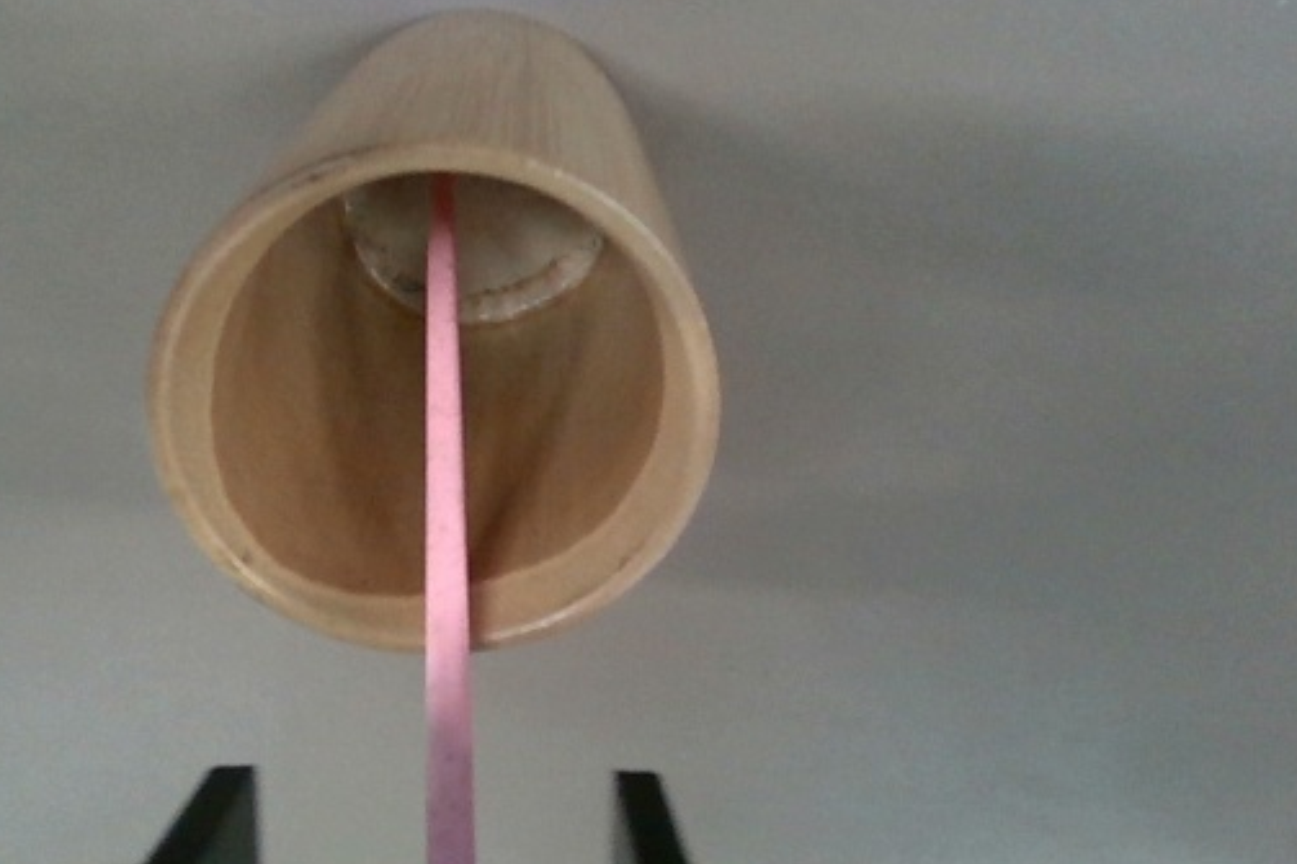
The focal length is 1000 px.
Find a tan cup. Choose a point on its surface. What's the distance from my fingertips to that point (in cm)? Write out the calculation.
Where the fingertips would meet: at (440, 821), depth ≈ 16.4 cm
Tan cup: at (290, 339), depth ≈ 18.1 cm
Ahead = object depth − fingertip depth = 18.1 − 16.4 = 1.7 cm
Right of the fingertips ≈ -2.8 cm
Down from the fingertips ≈ -8.1 cm
Distance = √(ahead² + right² + down²) = √(1.7² + (-2.8)² + (-8.1)²) = 8.7 cm
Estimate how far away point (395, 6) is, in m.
0.228
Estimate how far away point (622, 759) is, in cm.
35.1
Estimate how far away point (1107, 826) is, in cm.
36.0
